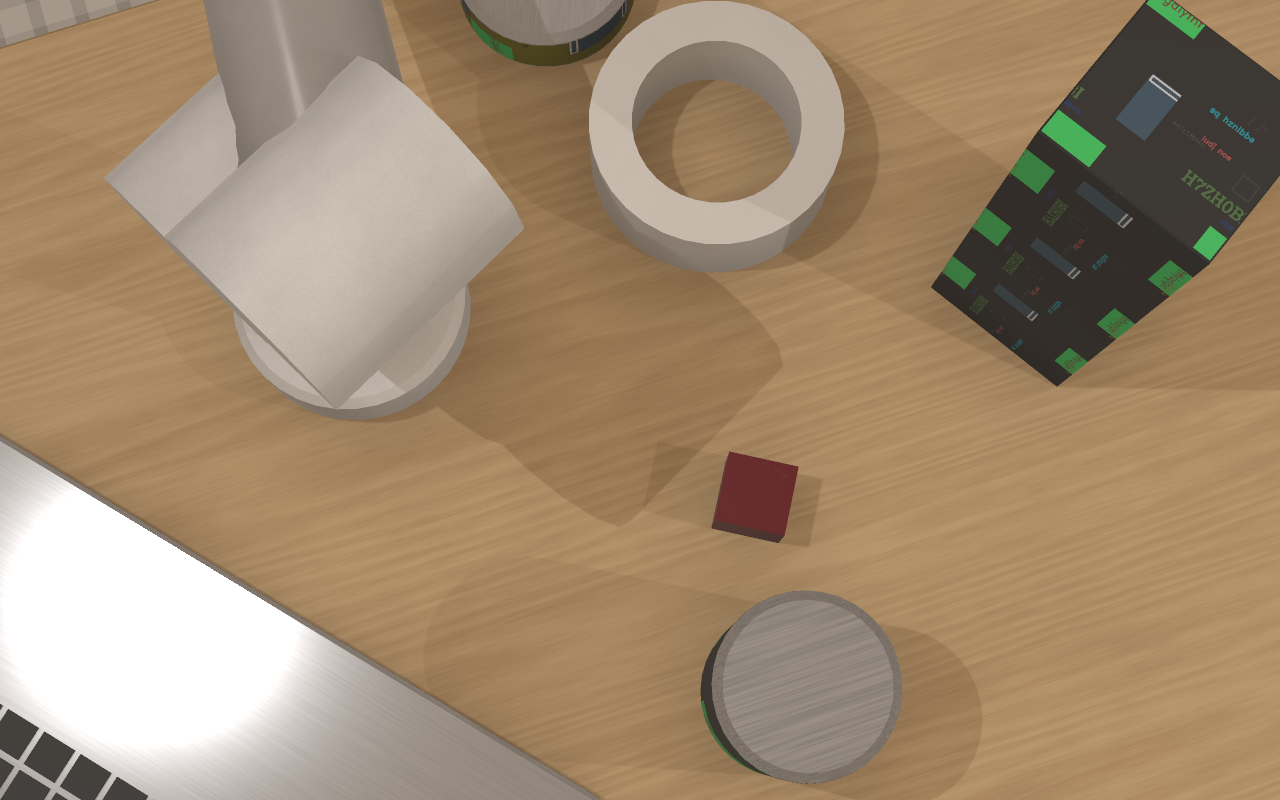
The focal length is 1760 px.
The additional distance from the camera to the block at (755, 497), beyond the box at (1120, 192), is 16.6 centimeters.
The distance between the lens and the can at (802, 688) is 67.7 centimeters.
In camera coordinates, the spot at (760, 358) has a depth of 81.4 centimeters.
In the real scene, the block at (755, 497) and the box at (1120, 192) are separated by 23.2 centimeters, point to point.
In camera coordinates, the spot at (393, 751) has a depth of 76.7 centimeters.
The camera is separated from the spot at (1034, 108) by 83.8 centimeters.
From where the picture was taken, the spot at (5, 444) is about 79.1 centimeters away.
